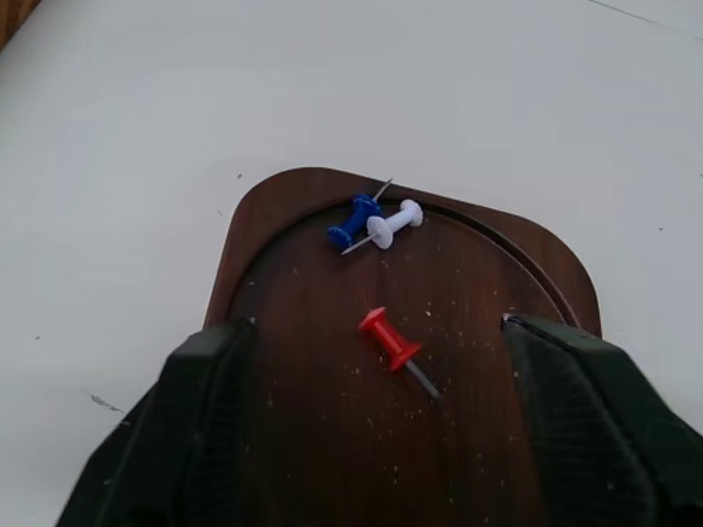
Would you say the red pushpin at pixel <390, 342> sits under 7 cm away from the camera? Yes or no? No
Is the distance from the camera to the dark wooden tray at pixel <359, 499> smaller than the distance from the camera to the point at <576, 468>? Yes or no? No
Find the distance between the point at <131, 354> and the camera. Somewhere near 0.118 m.
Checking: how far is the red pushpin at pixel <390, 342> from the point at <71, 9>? The distance is about 0.131 m.
